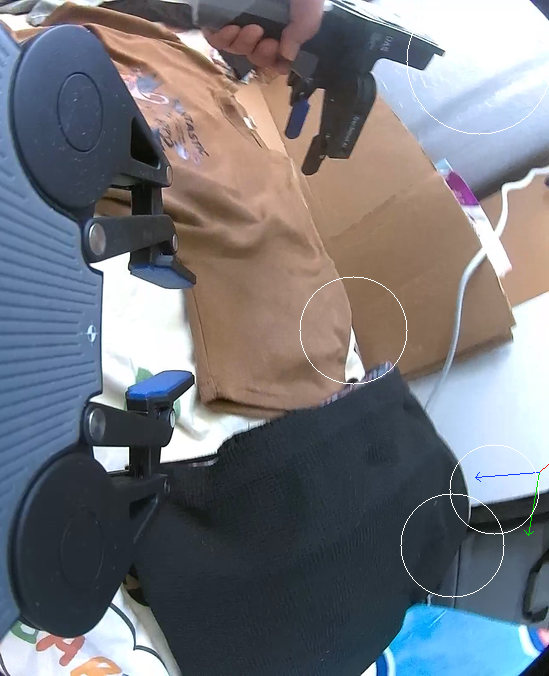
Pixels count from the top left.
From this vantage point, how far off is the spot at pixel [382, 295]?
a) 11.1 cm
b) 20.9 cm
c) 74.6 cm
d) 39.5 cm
d
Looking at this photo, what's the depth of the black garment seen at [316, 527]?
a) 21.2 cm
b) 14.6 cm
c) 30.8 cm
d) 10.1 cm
b
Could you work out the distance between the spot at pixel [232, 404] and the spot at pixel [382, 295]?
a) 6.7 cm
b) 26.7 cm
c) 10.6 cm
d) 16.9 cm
b
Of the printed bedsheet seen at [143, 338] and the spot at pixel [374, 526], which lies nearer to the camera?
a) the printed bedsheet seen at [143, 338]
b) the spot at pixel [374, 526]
b
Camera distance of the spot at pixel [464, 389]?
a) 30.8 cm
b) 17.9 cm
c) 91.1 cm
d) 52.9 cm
a
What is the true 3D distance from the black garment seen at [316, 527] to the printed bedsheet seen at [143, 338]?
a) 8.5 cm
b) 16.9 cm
b
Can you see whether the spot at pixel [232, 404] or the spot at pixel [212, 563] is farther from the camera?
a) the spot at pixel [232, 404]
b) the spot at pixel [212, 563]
a
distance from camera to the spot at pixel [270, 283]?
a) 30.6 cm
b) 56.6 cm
a
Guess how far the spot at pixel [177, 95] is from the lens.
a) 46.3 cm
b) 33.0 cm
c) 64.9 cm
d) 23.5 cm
b
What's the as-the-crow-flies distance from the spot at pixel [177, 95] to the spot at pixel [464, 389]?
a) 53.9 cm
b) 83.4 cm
a
